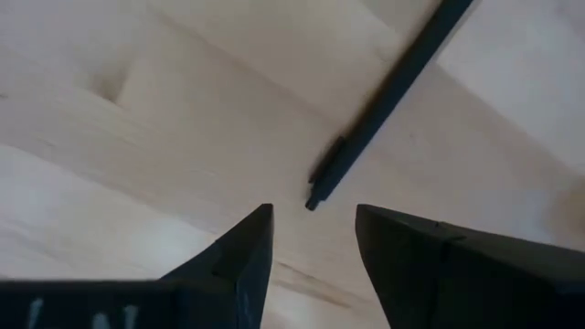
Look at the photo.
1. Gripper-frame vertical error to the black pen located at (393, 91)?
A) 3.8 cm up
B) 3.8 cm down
A
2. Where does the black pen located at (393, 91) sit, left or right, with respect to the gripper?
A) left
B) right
B
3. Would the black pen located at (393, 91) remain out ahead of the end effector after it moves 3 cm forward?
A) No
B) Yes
B
